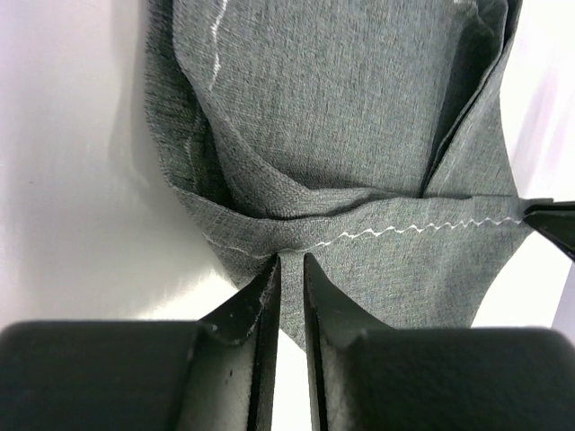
Prompt: Estimate the true distance between the point at column 321, row 278 and the point at column 332, row 98. A rough figure will do. Say it as you would aloud.
Response: nine centimetres

Prompt: Relative to the camera, is the point at column 321, row 278 nearer than the point at column 496, row 176? (Y/N)
Response: Y

Prompt: Depth to the point at column 145, row 290, please. A rough figure will do. Say it as you would aloud.
Response: thirteen centimetres

Prompt: how far is the point at column 491, row 241 from the point at column 496, row 176 in real life
A rough figure will do. Say it as you would aloud.
Response: five centimetres

Prompt: The point at column 491, row 241 and the point at column 302, row 106: which one is nearer to the camera?
Response: the point at column 302, row 106

Prompt: Checking: how far is the point at column 292, row 287 from the point at column 145, row 290? A rough figure will do. Say it as you would aloud.
Response: seven centimetres

Prompt: What's the distance to the point at column 332, row 98 from the camera position? A rough figure will do. Say it as you would aloud.
Response: sixteen centimetres

